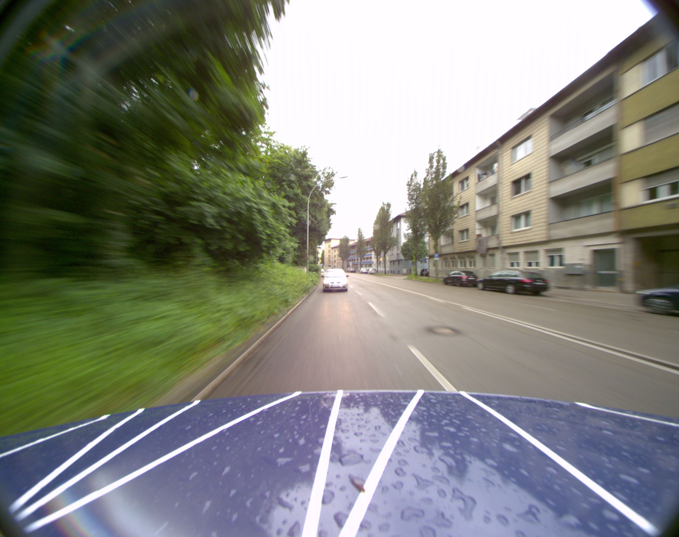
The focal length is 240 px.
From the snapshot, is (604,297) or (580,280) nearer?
(604,297)

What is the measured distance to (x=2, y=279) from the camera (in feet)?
12.0

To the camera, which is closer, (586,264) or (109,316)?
(109,316)

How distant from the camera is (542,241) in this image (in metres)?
17.5

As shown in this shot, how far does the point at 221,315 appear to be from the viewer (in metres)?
5.00

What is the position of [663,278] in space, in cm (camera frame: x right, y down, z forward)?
(1702, 39, 1259)

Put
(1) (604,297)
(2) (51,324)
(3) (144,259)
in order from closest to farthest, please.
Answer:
(2) (51,324) → (3) (144,259) → (1) (604,297)

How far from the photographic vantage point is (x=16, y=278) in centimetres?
383

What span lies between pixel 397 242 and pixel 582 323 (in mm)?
40971

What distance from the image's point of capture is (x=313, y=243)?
36.8m

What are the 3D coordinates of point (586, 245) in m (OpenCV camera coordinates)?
(15.20, -1.59, 14.75)

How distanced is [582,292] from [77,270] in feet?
74.4

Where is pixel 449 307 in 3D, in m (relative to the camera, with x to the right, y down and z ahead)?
(4.89, 1.62, 10.72)

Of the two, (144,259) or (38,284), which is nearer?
(38,284)

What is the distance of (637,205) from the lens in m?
12.1

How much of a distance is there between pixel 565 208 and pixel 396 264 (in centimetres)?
3836

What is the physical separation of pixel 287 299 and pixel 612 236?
58.5ft

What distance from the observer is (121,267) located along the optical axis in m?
5.14

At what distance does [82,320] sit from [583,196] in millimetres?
23569

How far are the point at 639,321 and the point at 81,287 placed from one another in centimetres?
1607

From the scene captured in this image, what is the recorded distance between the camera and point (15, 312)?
337 centimetres

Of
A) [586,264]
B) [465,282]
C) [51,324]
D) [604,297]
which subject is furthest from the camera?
[465,282]

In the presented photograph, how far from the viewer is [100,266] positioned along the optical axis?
14.5 ft
